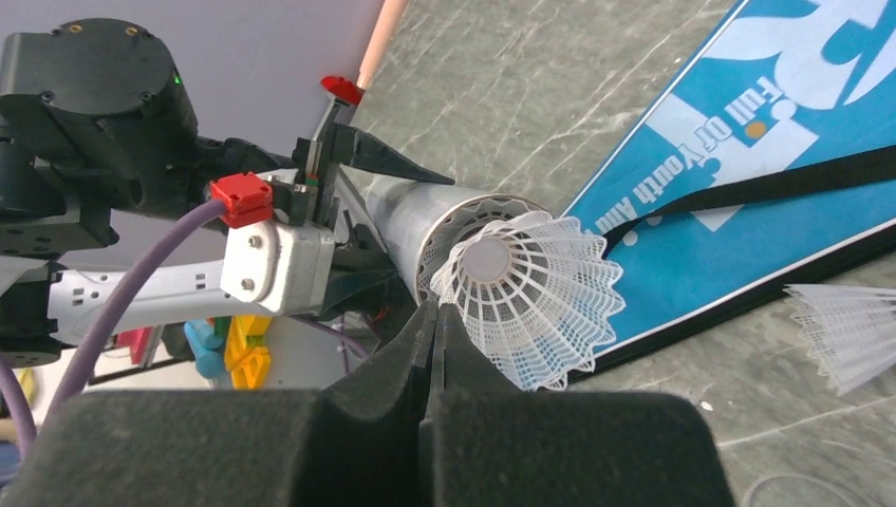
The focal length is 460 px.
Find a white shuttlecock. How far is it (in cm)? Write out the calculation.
Location: (844, 316)
Edges: (840, 286), (840, 394)
Size in the image = 394 - 286 = 108 px
Actual size ~ 5.8 cm
Distance from the camera = focal length * actual size / size in the image = 460 * 5.8 / 108 = 24.7 cm
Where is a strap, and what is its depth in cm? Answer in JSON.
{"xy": [866, 168], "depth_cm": 26.4}
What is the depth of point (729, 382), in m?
0.312
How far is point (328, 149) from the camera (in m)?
0.246
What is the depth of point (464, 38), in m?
0.541
